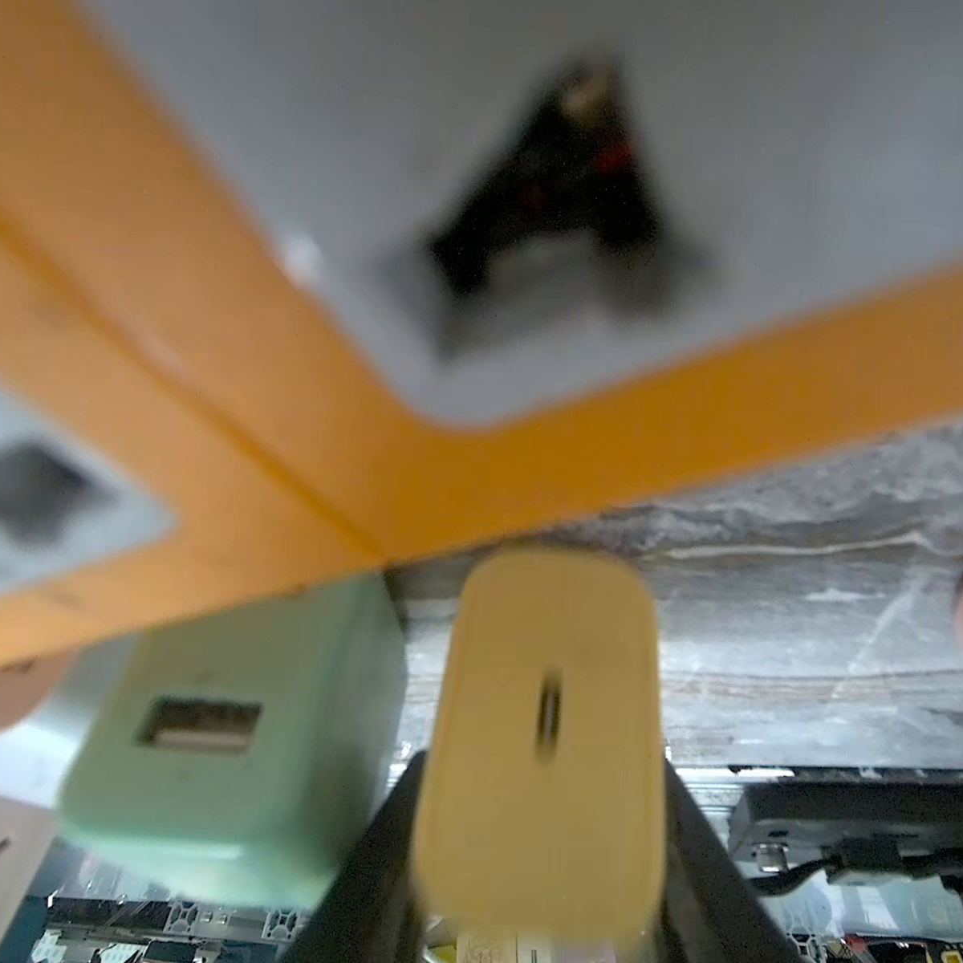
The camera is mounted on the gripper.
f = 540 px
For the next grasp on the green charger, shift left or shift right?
left
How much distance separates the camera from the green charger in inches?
2.3 inches
